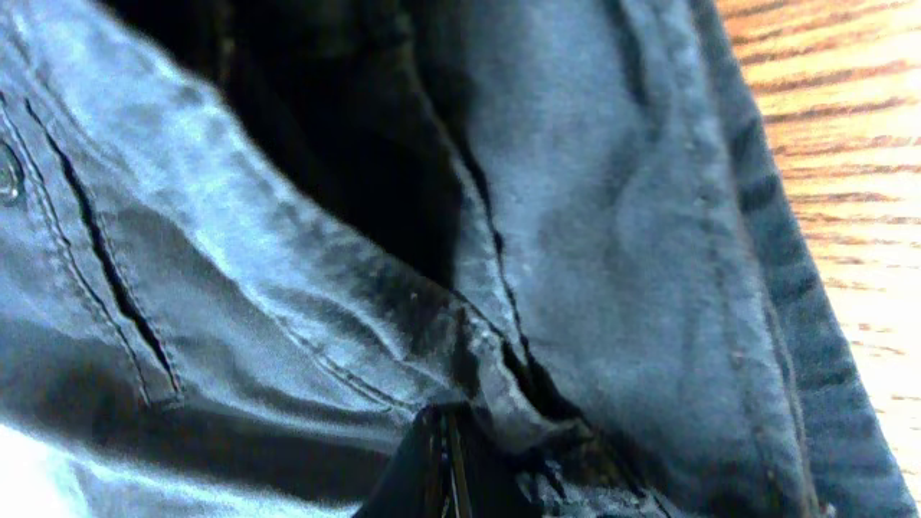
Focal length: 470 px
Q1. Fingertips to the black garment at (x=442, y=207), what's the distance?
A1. 47 mm, roughly.

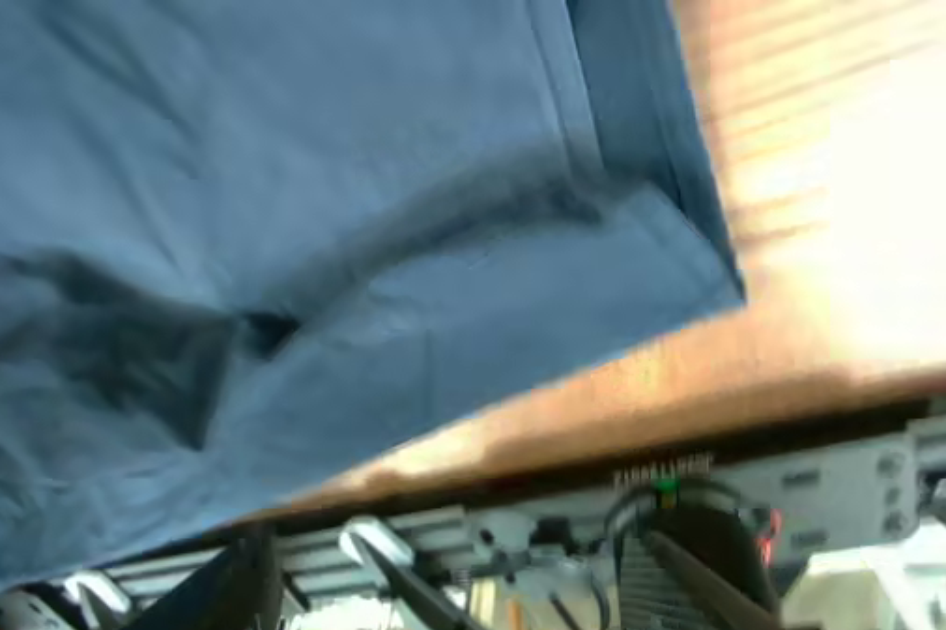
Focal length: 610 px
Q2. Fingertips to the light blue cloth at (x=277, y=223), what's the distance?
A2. 198 mm, roughly.

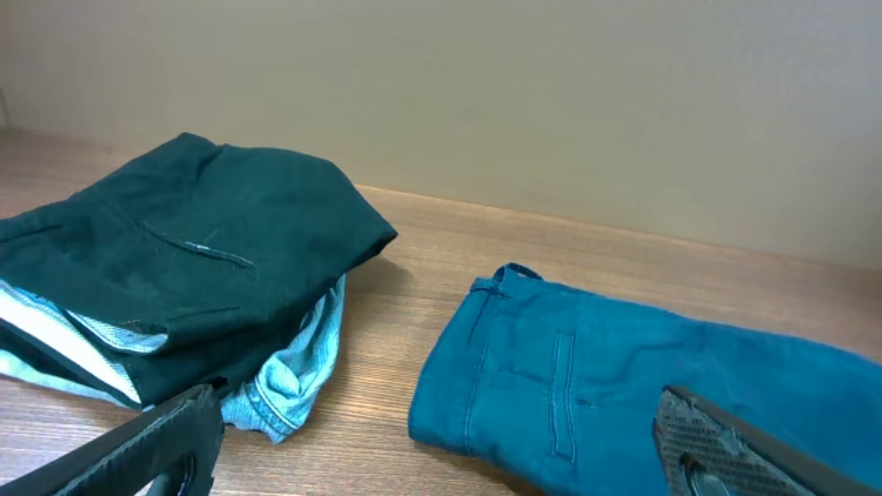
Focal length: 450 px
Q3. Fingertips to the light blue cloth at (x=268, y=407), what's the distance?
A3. 194 mm, roughly.

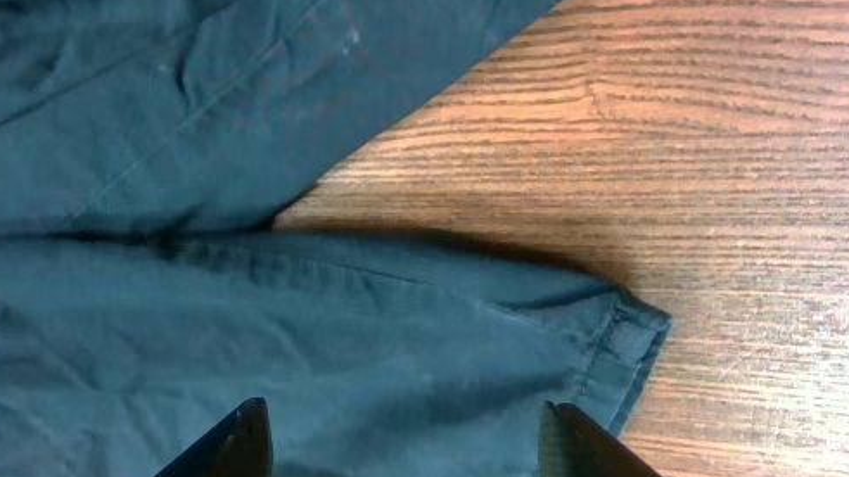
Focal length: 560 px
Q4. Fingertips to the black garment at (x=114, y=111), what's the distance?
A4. 133 mm, roughly.

